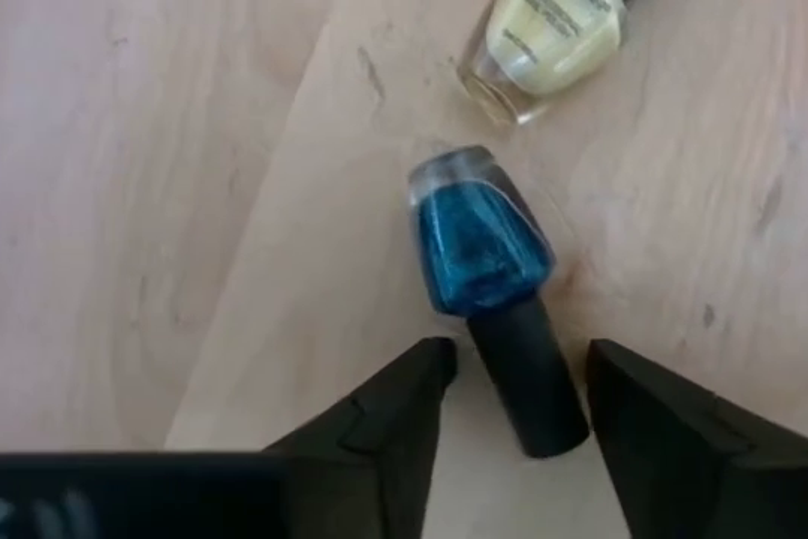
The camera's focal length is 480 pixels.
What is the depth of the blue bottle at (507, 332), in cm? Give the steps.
Real size ~ 6.5 cm
Edges: (454, 152), (545, 457)
Apparent size = sqrt((545 - 454)**2 + (457 - 152)**2) = 318 px
Depth = focal length * real size / apparent size = 480 * 6.5 / 318 = 9.8 cm
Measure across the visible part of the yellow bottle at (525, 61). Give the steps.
Real size ~ 3.1 cm
Edges: (463, 61), (605, 61)
Apparent size = 605 - 463 = 142 px
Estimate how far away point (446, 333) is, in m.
0.109
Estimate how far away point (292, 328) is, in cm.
11.1
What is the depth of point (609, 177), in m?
0.106
